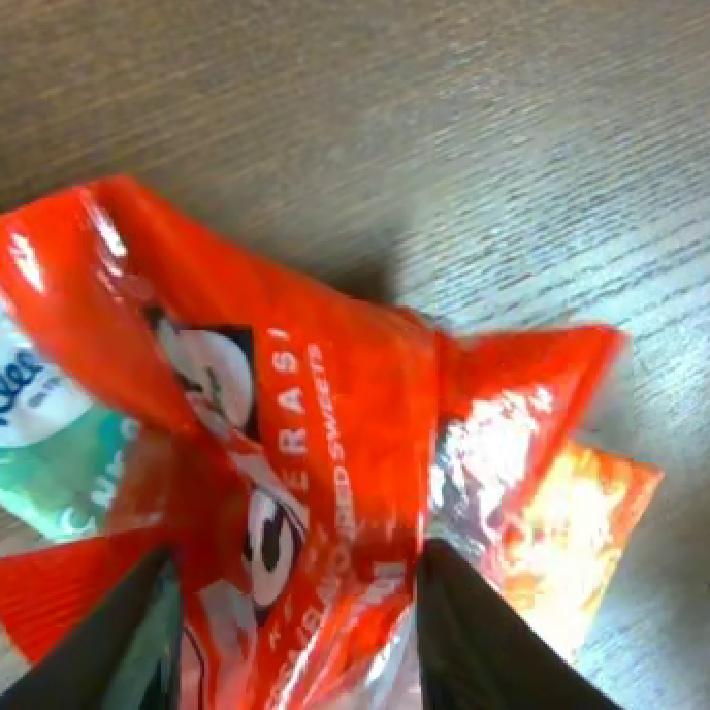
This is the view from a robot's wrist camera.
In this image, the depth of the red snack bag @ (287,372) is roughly 11 centimeters.
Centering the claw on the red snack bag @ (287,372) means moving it 0 centimeters left and 2 centimeters up.
